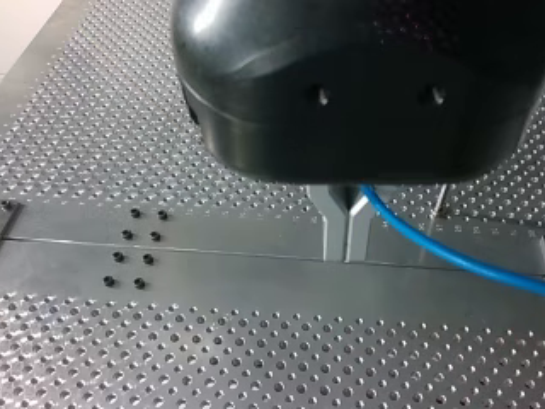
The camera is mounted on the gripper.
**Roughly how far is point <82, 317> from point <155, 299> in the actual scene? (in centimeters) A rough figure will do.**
7

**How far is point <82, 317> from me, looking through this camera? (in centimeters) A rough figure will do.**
50

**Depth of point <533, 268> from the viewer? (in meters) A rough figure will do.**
0.52

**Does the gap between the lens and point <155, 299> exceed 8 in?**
Yes.

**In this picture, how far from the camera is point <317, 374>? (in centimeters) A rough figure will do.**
45

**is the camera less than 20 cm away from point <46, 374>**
No.

